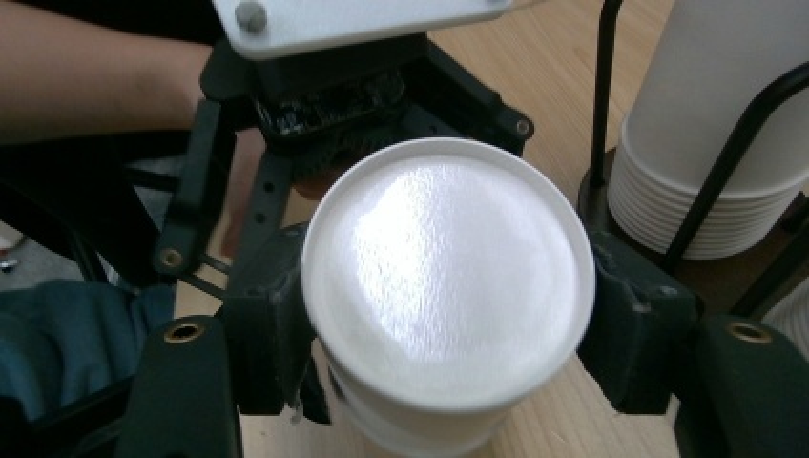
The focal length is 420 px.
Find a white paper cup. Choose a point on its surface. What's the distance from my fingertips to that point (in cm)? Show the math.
Where the fingertips would meet: pixel (436, 260), depth ≈ 11.2 cm
White paper cup: pixel (451, 281), depth ≈ 7.9 cm
Forward = object depth − fingertip depth = 7.9 − 11.2 = -3.3 cm
Right of the fingertips ≈ 0.0 cm
Down from the fingertips ≈ 0.2 cm
Straight-line distance = √(forward² + right² + down²) = √((-3.3)² + 0.0² + 0.2²) = 3.3 cm
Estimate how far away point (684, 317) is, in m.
0.069
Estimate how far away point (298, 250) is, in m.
0.083
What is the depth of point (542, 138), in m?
0.289
